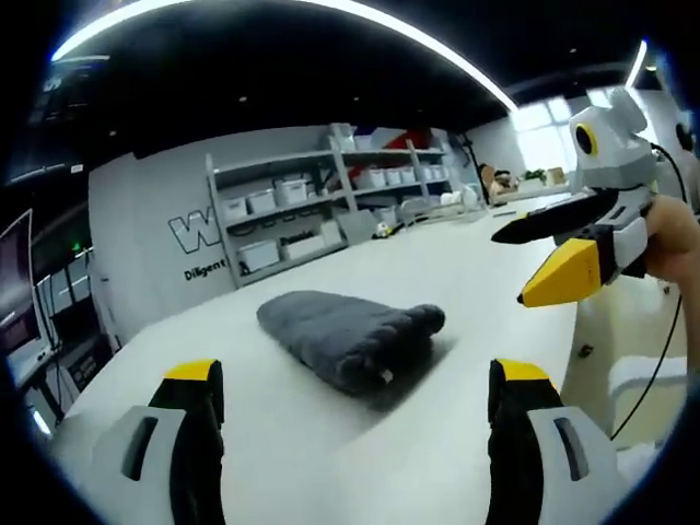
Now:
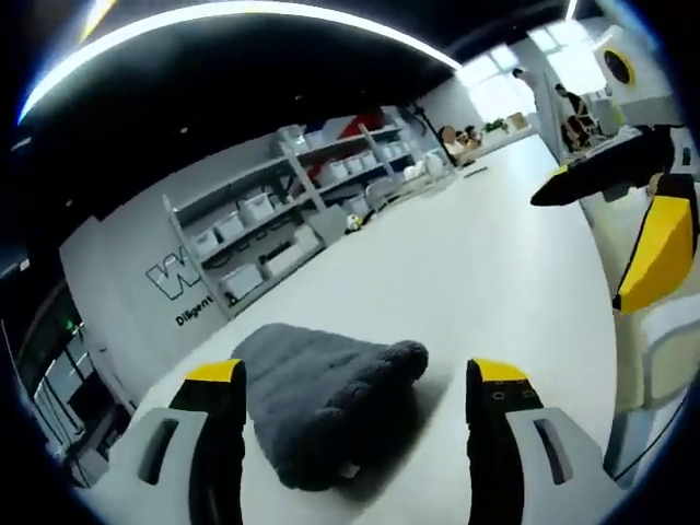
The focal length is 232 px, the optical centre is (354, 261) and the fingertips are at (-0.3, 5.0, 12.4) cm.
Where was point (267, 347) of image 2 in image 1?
[301, 304]
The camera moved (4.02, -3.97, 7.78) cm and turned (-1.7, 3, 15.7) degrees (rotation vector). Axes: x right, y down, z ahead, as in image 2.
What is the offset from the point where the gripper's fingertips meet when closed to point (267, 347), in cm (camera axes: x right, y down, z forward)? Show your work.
In image 1: (301, 304)
Lens distortion: too large to triangulate
Depth ~ 28.8 cm
Right of the camera ~ -12.0 cm
Down from the camera ~ 11.8 cm
Offset = (right, down, depth) - fingertips = (-12.0, 11.8, 28.8) - (-0.3, 5.0, 12.4) = (-11.7, 6.8, 16.4) cm
Is that point where the fingertips would close? no
